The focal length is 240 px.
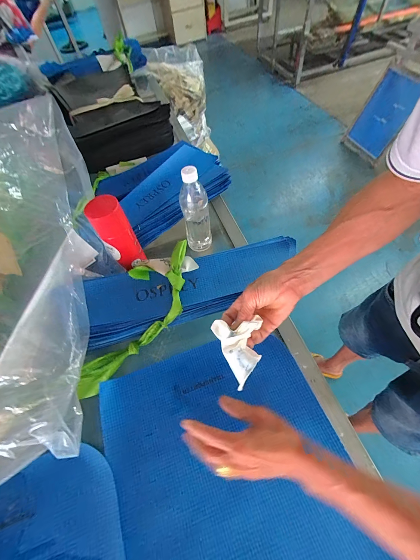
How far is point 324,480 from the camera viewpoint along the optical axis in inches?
10.10

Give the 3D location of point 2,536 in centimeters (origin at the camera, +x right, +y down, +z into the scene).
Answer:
(-30.0, 37.1, 33.1)

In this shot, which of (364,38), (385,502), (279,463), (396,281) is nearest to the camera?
(385,502)

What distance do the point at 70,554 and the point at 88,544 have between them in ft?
0.083

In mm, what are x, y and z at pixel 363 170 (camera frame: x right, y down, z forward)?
(937, -672, 1504)

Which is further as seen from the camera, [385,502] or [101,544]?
[101,544]

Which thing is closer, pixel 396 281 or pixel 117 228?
pixel 117 228

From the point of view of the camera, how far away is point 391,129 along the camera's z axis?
140.9 centimetres

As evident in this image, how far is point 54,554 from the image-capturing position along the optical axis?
32.3cm

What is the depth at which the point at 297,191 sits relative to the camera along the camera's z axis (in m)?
1.548

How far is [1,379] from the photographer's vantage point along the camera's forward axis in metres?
0.340

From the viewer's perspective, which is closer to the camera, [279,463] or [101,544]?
[279,463]

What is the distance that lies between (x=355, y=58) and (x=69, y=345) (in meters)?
2.778

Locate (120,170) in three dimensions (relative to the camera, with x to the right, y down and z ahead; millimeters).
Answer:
(-296, -358, 776)

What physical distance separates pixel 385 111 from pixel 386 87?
0.372ft

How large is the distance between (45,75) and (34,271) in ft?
3.854

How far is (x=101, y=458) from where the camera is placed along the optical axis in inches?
14.83

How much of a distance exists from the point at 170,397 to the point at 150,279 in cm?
22.2

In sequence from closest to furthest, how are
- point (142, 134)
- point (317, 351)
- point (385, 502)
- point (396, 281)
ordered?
1. point (385, 502)
2. point (396, 281)
3. point (142, 134)
4. point (317, 351)

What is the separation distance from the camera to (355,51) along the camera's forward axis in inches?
76.00

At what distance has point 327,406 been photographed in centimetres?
41.1

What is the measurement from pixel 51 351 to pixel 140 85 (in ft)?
4.423

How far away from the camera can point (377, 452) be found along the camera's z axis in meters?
0.986
